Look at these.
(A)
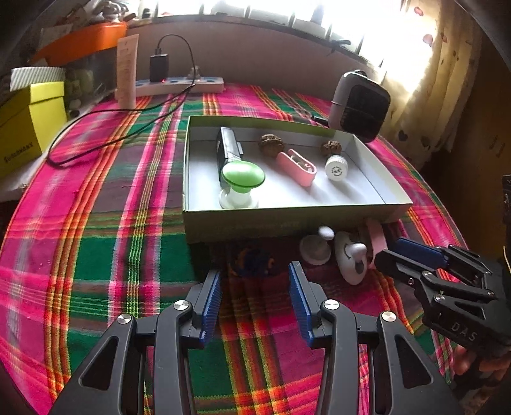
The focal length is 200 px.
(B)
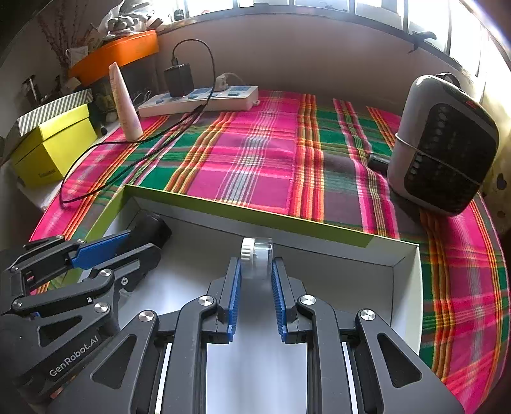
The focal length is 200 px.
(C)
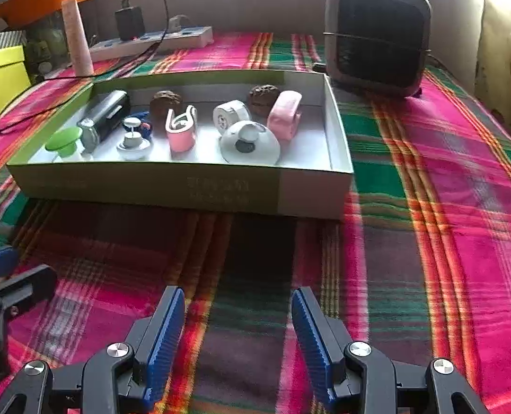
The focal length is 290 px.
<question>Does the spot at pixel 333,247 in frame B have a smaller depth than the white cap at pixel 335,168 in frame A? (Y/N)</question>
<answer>Y</answer>
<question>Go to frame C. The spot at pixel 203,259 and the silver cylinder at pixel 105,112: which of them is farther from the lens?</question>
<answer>the silver cylinder at pixel 105,112</answer>
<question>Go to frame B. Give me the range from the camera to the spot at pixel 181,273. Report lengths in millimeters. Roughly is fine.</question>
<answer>approximately 134mm</answer>
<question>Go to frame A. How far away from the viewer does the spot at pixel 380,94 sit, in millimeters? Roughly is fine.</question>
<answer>approximately 258mm</answer>
